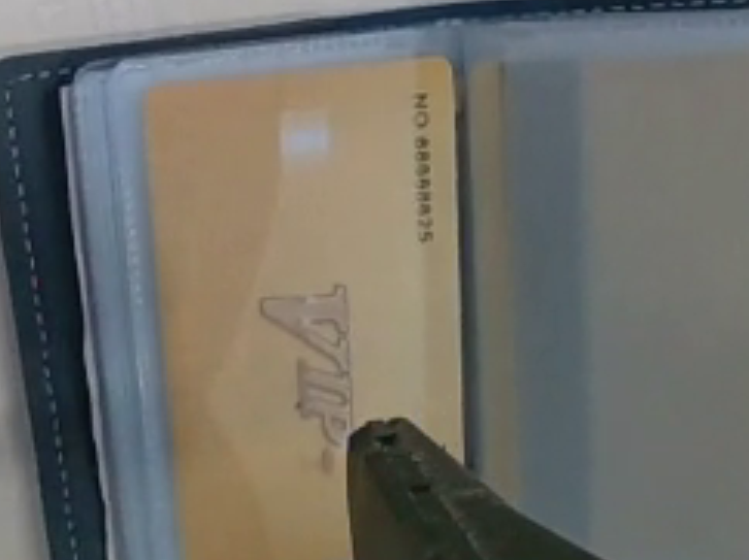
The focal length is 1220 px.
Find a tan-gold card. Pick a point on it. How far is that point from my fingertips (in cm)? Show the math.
Where the fingertips would meet: pixel (154, 446), depth ≈ 14.9 cm
Tan-gold card: pixel (304, 187), depth ≈ 19.4 cm
Forward = object depth - fingertip depth = 19.4 - 14.9 = 4.5 cm
Right of the fingertips ≈ 2.2 cm
Down from the fingertips ≈ -3.6 cm
Straight-line distance = √(forward² + right² + down²) = √(4.5² + 2.2² + (-3.6)²) = 6.2 cm
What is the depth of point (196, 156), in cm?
18.8
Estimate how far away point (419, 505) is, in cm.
11.0
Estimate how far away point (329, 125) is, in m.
0.194
